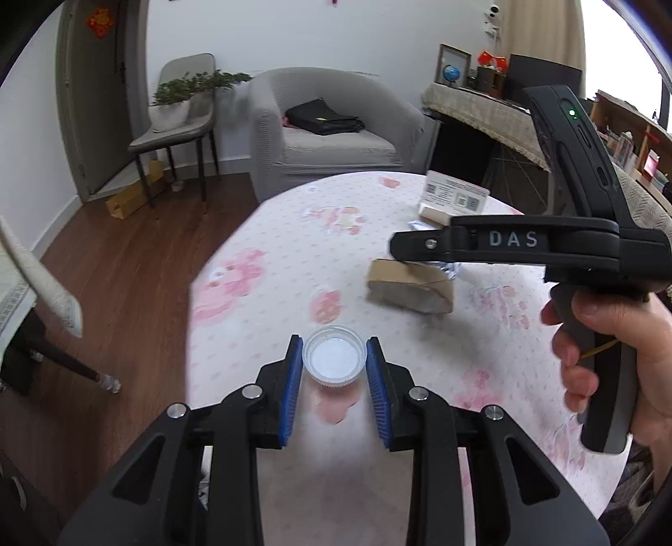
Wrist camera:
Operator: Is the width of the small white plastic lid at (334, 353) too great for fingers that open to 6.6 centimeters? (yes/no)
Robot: No.
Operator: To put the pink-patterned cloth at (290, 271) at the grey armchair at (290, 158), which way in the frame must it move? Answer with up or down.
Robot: Up.
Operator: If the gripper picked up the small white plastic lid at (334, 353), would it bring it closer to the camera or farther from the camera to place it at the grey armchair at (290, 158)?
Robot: Farther.
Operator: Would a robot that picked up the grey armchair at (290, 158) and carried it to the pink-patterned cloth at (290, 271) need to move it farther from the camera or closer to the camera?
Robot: Closer.
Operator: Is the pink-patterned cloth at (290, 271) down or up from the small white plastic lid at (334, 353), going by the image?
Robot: Up.
